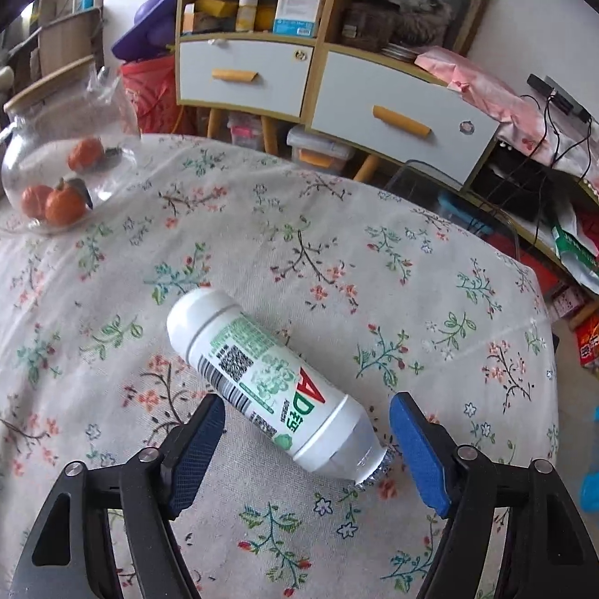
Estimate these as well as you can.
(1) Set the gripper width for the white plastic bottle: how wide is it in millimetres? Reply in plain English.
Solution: Maybe 32 mm.
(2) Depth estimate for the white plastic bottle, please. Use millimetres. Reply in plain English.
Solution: Roughly 105 mm.
